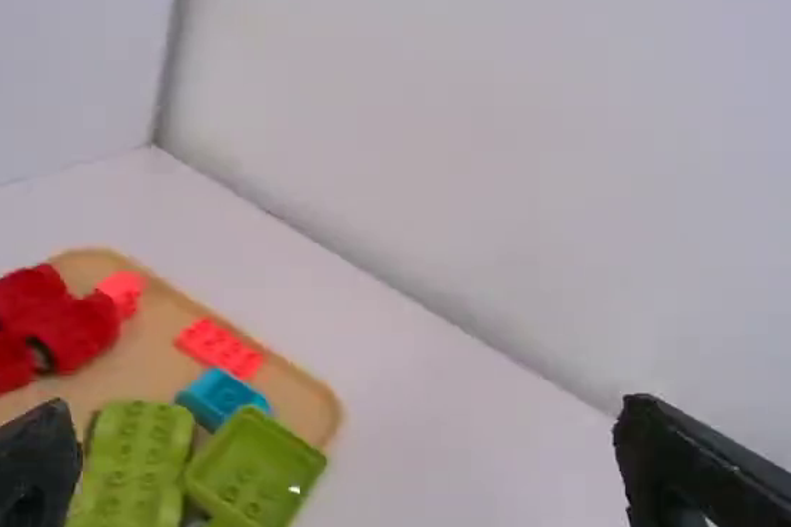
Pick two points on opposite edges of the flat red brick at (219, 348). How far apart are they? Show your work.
Actual size ≈ 6.7 cm
Opposite edges: (184, 329), (259, 370)
Size in pixels = √((259 − 184)² + (370 − 329)²) = 85 px
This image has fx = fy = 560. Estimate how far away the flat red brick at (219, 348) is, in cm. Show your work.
Distance from the camera = focal length × actual size ÷ size in pixels = 560 × 6.7 ÷ 85 = 44.1 cm
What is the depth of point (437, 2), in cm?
51.1
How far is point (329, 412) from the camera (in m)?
0.425
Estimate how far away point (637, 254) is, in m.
0.504
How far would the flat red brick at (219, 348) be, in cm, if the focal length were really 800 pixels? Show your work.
Distance from the camera = focal length × actual size ÷ size in pixels = 800 × 6.7 ÷ 85 = 63.1 cm
